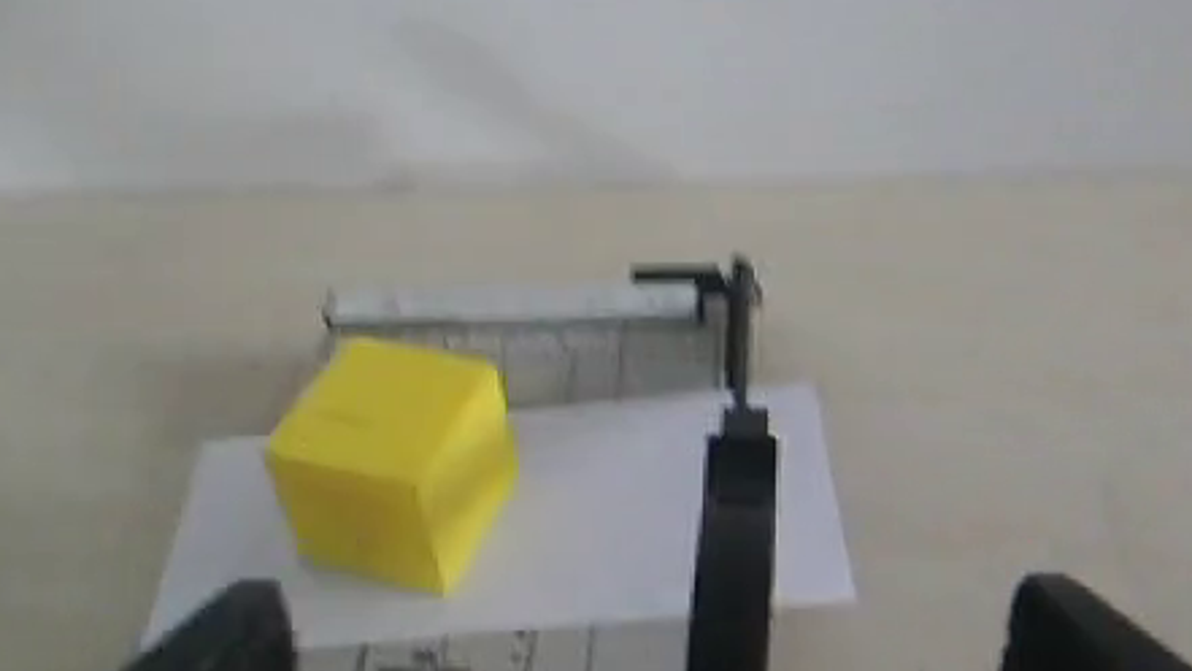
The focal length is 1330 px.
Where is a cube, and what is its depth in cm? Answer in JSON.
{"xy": [393, 453], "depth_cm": 44.6}
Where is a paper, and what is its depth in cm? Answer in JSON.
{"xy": [590, 545], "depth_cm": 48.7}
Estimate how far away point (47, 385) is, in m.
0.640
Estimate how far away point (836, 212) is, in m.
0.695
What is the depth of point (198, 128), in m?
0.722
